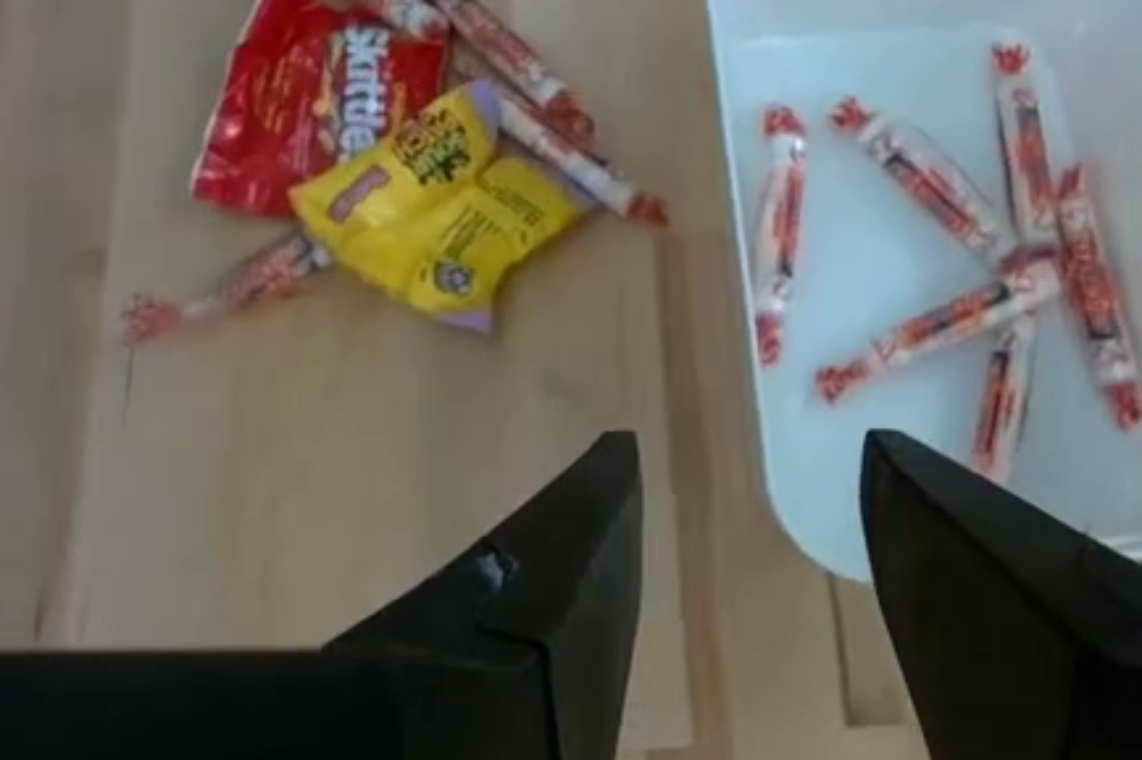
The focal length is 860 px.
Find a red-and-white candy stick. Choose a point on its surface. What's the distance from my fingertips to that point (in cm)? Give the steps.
Where the fingertips would meet: at (775, 476), depth ≈ 10.9 cm
Red-and-white candy stick: at (988, 308), depth ≈ 25.7 cm
Forward = object depth − fingertip depth = 25.7 − 10.9 = 14.8 cm
Right of the fingertips ≈ 7.8 cm
Down from the fingertips ≈ -2.5 cm
Distance = √(forward² + right² + down²) = √(14.8² + 7.8² + (-2.5)²) = 16.9 cm
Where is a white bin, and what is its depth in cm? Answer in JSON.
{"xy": [859, 9], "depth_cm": 29.2}
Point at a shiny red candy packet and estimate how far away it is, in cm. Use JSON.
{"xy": [324, 82], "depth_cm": 28.3}
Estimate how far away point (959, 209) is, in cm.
27.3
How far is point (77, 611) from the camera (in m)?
0.24
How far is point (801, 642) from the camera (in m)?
0.25
